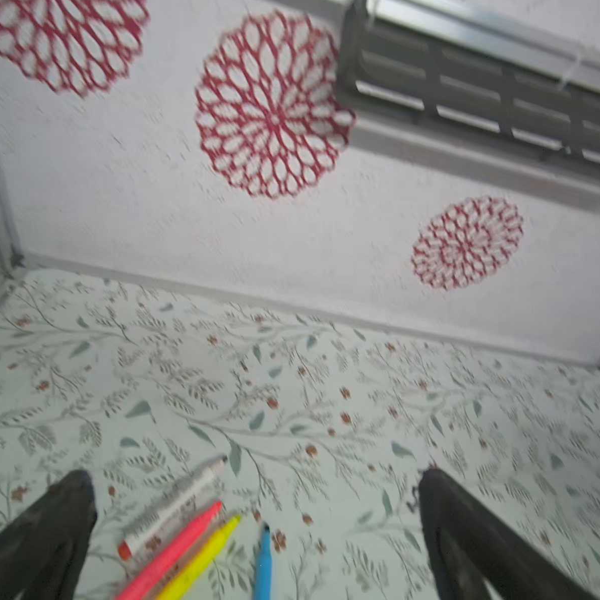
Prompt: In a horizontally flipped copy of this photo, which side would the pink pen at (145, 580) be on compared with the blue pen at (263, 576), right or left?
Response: right

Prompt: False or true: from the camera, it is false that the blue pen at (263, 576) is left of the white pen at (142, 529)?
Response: true

